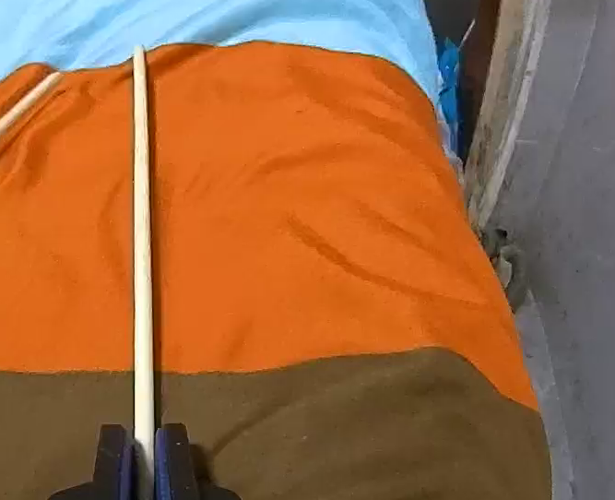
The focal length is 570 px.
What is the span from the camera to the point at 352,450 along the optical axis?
126 mm

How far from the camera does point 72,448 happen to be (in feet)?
0.385

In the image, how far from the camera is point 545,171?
1.005 meters

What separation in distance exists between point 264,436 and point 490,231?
1.077 meters

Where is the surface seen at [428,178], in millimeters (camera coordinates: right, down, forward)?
(43, -25, 195)

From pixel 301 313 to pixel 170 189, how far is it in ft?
0.213

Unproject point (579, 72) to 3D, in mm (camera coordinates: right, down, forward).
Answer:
(474, -291, 842)

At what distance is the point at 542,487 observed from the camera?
0.138m

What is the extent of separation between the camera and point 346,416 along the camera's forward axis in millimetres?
131

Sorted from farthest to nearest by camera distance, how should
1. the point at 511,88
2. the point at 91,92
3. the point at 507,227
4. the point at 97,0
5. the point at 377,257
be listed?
the point at 507,227, the point at 511,88, the point at 97,0, the point at 91,92, the point at 377,257

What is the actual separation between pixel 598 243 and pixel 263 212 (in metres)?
0.830

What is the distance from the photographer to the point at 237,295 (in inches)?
6.07

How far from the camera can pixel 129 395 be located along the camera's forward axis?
130 millimetres

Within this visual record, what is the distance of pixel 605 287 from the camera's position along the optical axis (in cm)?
82.3

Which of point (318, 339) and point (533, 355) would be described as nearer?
point (318, 339)

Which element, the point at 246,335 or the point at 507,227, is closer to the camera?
the point at 246,335

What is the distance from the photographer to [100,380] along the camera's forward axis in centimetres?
13.2

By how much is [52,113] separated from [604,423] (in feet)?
2.944

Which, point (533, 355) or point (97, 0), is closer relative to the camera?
point (97, 0)

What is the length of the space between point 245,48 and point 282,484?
185 millimetres

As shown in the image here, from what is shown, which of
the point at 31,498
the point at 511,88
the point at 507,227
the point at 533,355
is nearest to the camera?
the point at 31,498

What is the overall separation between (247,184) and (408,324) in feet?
0.233

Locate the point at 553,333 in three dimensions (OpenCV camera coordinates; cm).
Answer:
(47.6, 14.2, 99.5)
